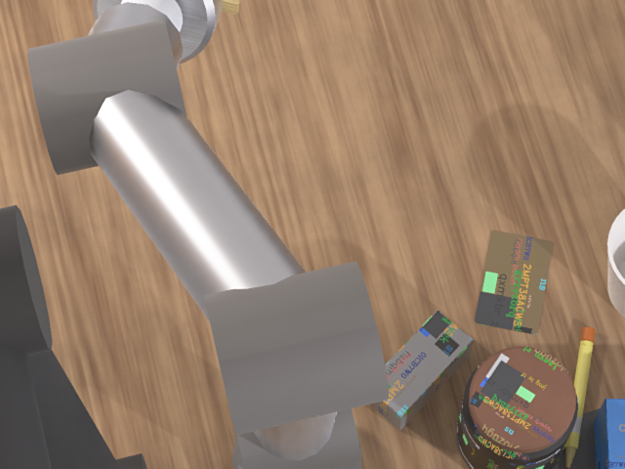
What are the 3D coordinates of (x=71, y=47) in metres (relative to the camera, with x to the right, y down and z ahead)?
(-0.146, -0.113, 1.059)

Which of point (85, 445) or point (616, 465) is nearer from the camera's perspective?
point (85, 445)

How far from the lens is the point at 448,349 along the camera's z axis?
1426mm

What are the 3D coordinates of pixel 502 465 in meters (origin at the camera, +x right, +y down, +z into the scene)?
(0.147, 0.179, 1.359)

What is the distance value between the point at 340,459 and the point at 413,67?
424mm

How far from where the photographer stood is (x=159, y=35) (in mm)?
1058

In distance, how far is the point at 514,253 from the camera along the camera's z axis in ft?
4.92

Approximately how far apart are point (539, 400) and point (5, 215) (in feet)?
2.21

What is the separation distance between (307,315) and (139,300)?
580 mm

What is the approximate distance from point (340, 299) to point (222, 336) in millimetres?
66

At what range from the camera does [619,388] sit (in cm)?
145.7

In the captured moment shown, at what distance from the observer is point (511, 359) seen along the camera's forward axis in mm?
1340

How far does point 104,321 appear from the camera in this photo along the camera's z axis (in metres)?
1.49

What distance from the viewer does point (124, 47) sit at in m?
1.05

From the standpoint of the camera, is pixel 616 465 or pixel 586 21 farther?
pixel 586 21

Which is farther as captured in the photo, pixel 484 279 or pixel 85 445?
pixel 484 279

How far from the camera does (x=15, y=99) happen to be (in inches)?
61.55
